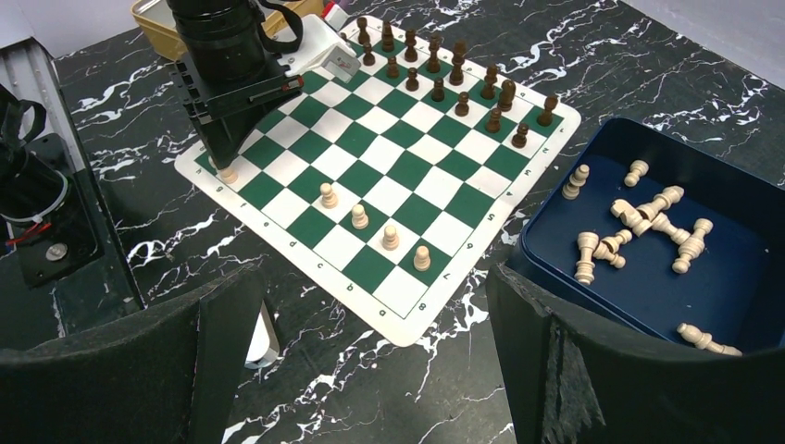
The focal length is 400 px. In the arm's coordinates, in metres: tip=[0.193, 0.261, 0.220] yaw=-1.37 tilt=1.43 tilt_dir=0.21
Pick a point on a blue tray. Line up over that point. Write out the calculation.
Blue tray: pixel (723, 298)
Going straight down, the gripper lands at: (398, 381)
Gap right in the picture ≈ 0.282 m
Gap up in the picture ≈ 0.061 m
Picture right, in the arm's axes = (cos(yaw), sin(yaw)) = (cos(-1.37), sin(-1.37)) = (0.199, -0.980)
Picture up, in the arm's axes = (-sin(yaw), cos(yaw)) = (0.980, 0.199)
Move = gap right × picture right + gap up × picture up = 0.282 × (0.199, -0.980) + 0.061 × (0.980, 0.199) = (0.116, -0.264) m
New position = tip + move = (0.193, 0.261) + (0.116, -0.264) = (0.309, -0.003) m
Length of the move = √(0.116² + (-0.264)²) = 0.288 m
Lined up before the move (within 0.02 m)? 0.288 ≥ 0.02, so no
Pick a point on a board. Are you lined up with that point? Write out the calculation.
Board: pixel (437, 175)
Going straight down, the gripper lands at: (398, 381)
Gap right in the picture ≈ 0.045 m
Gap up in the picture ≈ 0.202 m
Picture right, in the arm's axes = (cos(yaw), sin(yaw)) = (cos(-1.37), sin(-1.37)) = (0.199, -0.980)
Picture up, in the arm's axes = (-sin(yaw), cos(yaw)) = (0.980, 0.199)
Move = gap right × picture right + gap up × picture up = 0.045 × (0.199, -0.980) + 0.202 × (0.980, 0.199) = (0.207, -0.004) m
New position = tip + move = (0.193, 0.261) + (0.207, -0.004) = (0.400, 0.257) m
Length of the move = √(0.207² + (-0.004)²) = 0.207 m
Lined up (within 0.02 m)? 0.207 ≥ 0.02, so no
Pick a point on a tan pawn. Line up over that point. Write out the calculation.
Tan pawn: pixel (639, 166)
Going straight down, the gripper lands at: (398, 381)
Gap right in the picture ≈ 0.245 m
Gap up in the picture ≈ 0.193 m
Picture right, in the arm's axes = (cos(yaw), sin(yaw)) = (cos(-1.37), sin(-1.37)) = (0.199, -0.980)
Picture up, in the arm's axes = (-sin(yaw), cos(yaw)) = (0.980, 0.199)
Move = gap right × picture right + gap up × picture up = 0.245 × (0.199, -0.980) + 0.193 × (0.980, 0.199) = (0.238, -0.202) m
New position = tip + move = (0.193, 0.261) + (0.238, -0.202) = (0.431, 0.059) m
Length of the move = √(0.238² + (-0.202)²) = 0.312 m
Lined up before the move (within 0.02 m)? 0.312 ≥ 0.02, so no
